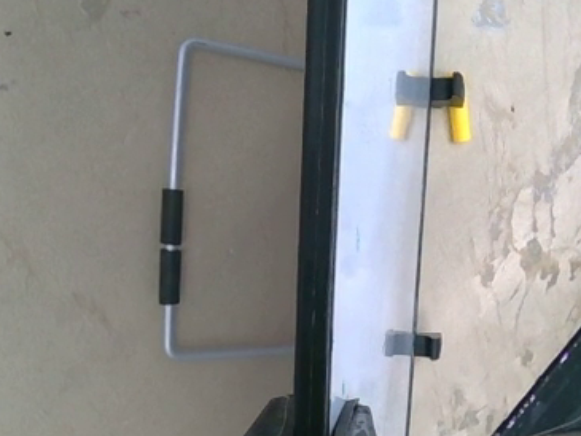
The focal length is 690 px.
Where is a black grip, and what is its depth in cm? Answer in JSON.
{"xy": [171, 256], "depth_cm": 33.3}
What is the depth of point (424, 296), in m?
0.438
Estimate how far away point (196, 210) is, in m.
0.337
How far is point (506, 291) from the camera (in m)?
0.483
